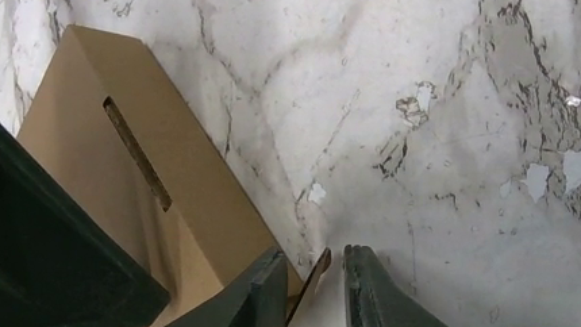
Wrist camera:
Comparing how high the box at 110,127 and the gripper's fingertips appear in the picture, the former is higher.
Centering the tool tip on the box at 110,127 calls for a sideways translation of 68 mm to the left.
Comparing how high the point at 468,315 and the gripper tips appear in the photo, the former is lower.
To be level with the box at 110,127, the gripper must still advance 47 mm.
